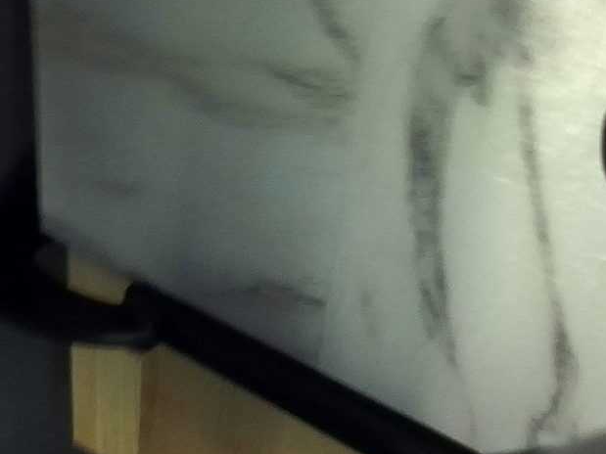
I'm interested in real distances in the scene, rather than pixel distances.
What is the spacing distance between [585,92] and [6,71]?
28.1cm

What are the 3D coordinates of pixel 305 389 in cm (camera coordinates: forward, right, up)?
(47.3, 0.2, -7.2)

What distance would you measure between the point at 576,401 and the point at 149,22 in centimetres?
22.4

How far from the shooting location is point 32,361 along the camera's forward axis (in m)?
0.628

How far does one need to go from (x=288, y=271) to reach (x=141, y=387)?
154 mm

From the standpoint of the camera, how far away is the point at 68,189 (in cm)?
50.2

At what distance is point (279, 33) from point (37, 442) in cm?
38.0

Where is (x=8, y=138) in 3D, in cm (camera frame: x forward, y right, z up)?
(51.8, -14.3, 4.3)

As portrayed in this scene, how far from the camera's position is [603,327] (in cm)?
38.0

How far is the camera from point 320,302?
0.450 meters

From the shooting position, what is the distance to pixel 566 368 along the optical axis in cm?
39.8

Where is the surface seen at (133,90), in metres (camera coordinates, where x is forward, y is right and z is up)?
(0.447, -0.071, 0.058)

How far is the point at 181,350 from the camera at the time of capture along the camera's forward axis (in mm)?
498

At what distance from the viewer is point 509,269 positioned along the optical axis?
1.279 feet

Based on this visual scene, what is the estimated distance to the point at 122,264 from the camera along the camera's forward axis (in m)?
0.509

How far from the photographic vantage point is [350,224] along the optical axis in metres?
0.419

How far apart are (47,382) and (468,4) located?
1.330 feet

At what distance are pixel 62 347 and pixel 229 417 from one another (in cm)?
15.7
